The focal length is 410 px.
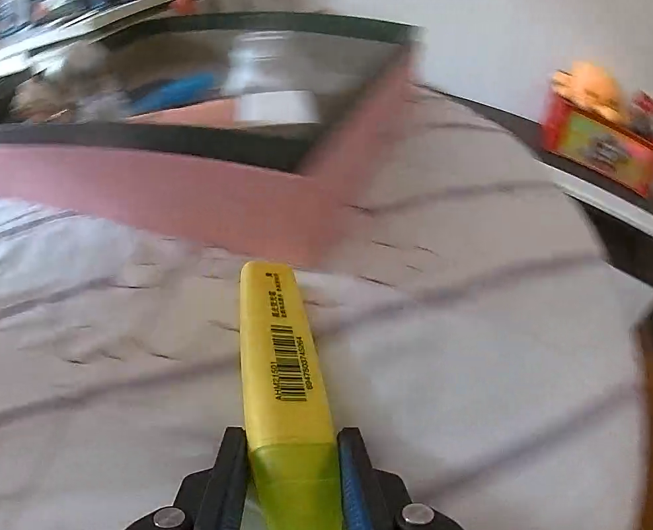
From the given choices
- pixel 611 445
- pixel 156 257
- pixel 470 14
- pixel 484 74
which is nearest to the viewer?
pixel 611 445

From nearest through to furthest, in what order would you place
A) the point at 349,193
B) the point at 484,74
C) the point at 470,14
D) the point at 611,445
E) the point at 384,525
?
the point at 384,525 < the point at 611,445 < the point at 349,193 < the point at 470,14 < the point at 484,74

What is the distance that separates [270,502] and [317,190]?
4.21 inches

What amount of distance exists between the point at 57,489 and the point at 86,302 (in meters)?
0.083

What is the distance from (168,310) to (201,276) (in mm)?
21

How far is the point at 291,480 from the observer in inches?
3.59

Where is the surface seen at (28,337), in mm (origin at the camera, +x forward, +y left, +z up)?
(142, 130, -26)

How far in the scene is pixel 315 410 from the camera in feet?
0.353

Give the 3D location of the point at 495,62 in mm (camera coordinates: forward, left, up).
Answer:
(1019, -496, 612)

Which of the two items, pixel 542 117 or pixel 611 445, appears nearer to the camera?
pixel 611 445

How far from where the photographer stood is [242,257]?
17.2cm

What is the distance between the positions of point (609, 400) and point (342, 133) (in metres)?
0.153

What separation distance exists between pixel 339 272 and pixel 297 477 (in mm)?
91

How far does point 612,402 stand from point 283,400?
13.0cm

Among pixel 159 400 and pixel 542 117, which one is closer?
pixel 159 400

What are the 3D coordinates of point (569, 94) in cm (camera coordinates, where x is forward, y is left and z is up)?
(83.1, -60.9, 45.7)

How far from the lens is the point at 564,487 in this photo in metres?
0.104

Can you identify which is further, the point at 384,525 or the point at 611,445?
the point at 611,445

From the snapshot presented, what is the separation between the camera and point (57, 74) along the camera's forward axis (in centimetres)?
25.3

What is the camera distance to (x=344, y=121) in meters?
0.162

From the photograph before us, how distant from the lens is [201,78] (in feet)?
0.943

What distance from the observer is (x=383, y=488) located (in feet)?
0.268

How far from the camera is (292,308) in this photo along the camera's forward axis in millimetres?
139
